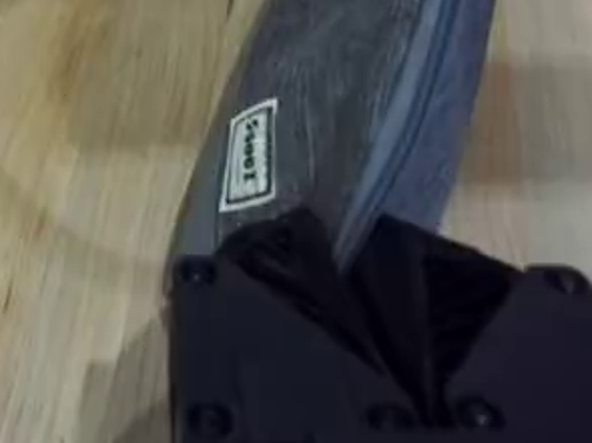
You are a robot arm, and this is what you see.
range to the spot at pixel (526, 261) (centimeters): 31.1
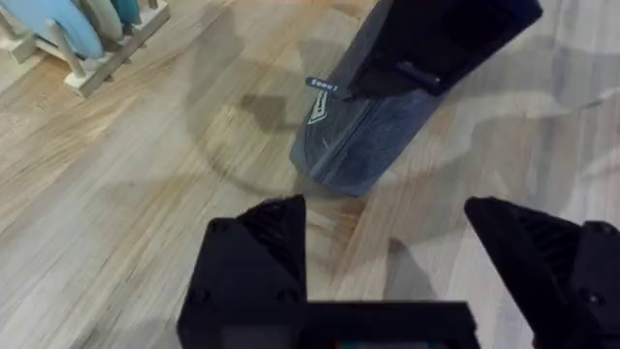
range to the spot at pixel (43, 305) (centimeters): 23.9
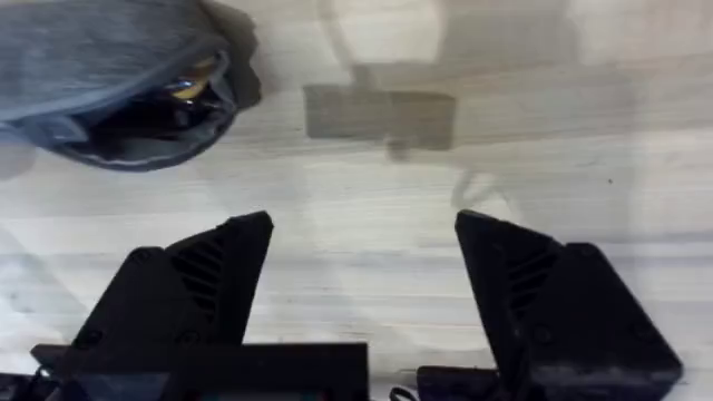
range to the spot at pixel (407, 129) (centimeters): 27.6
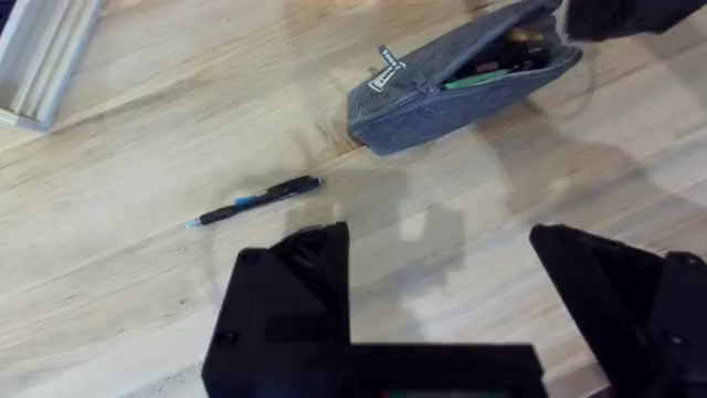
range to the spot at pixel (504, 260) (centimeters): 44.6
